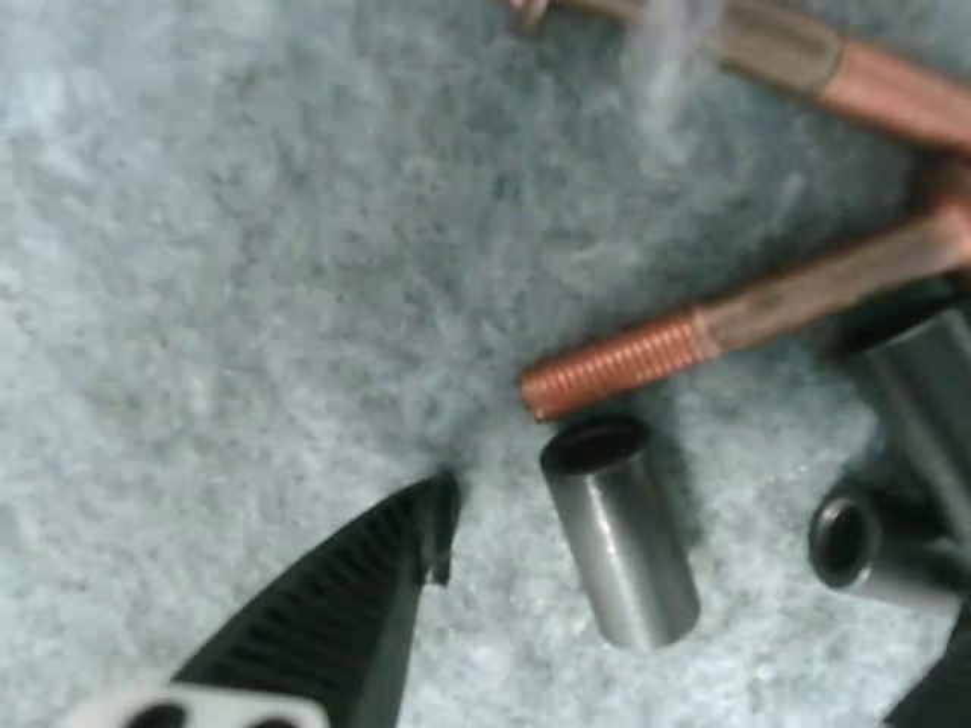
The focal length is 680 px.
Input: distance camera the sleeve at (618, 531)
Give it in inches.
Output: 4.4 inches
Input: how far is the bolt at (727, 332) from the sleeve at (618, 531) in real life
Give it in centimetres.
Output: 3.6 centimetres
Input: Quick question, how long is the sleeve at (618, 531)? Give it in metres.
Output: 0.041 metres
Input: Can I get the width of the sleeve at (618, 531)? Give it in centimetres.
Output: 1.8 centimetres
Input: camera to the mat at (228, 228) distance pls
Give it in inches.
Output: 4.3 inches
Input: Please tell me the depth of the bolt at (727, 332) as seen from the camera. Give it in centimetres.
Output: 10.5 centimetres
